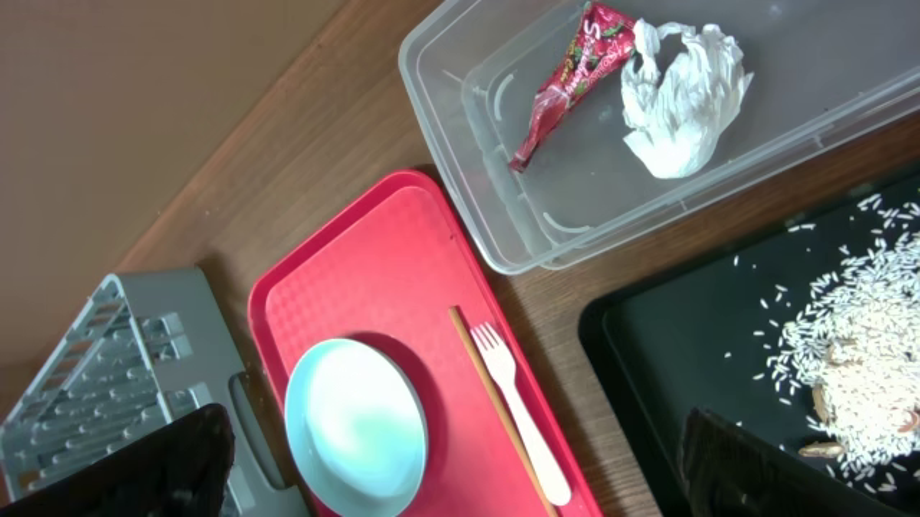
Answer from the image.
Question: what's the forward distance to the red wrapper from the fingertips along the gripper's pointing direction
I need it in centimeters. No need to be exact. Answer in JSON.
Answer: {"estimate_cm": 31}

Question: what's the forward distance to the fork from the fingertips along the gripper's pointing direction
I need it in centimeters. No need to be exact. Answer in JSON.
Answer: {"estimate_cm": 27}

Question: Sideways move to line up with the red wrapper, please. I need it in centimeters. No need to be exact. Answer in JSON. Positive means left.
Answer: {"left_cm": -11}

